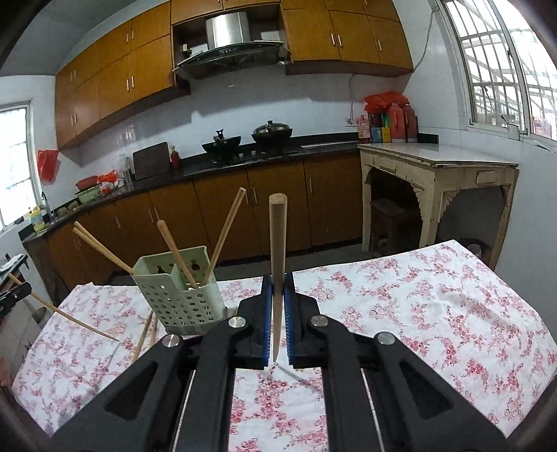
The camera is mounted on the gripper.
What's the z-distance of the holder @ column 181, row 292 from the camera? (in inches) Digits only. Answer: 11.5
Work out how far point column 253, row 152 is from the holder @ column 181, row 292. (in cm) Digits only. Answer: 143.9
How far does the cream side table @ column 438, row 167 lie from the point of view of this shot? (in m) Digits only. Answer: 0.598
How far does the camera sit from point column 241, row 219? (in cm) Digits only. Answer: 151.0
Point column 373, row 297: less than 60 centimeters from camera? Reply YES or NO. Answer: YES
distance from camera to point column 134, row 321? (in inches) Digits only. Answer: 14.2
